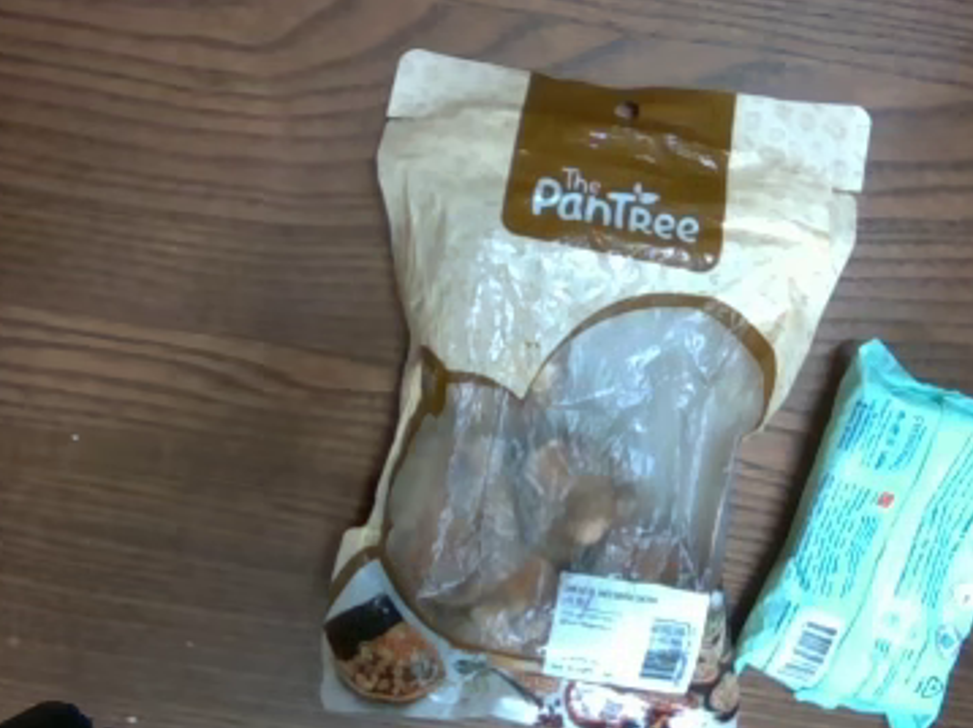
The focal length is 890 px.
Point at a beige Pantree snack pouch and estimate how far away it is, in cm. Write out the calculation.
Pixel: (623, 221)
Opposite edges: (549, 726), (630, 90)
Apparent size = sqrt((630 - 549)**2 + (726 - 90)**2) = 641 px
True size ~ 21.7 cm
Distance from the camera = focal length * true size / apparent size = 890 * 21.7 / 641 = 30.1 cm
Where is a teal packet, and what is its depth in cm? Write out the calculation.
Pixel: (933, 457)
Opposite edges: (821, 705), (956, 394)
Apparent size = sqrt((956 - 821)**2 + (705 - 394)**2) = 339 px
True size ~ 11.7 cm
Distance from the camera = focal length * true size / apparent size = 890 * 11.7 / 339 = 30.7 cm
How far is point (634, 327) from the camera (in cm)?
28.2
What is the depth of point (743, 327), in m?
0.286
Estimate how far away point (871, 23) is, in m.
0.304
